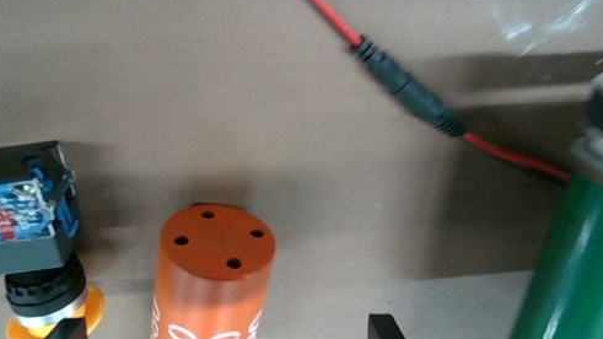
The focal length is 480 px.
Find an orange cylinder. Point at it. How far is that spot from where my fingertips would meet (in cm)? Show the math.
Where the fingertips would meet: at (230, 326), depth ≈ 16.4 cm
Orange cylinder: at (213, 326), depth ≈ 17.9 cm
Ahead = object depth - fingertip depth = 17.9 - 16.4 = 1.5 cm
Right of the fingertips ≈ -0.8 cm
Down from the fingertips ≈ 0.5 cm
Distance = √(ahead² + right² + down²) = √(1.5² + (-0.8)² + 0.5²) = 1.8 cm
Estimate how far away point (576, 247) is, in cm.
15.0
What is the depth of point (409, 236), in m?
0.224
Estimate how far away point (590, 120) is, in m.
0.139
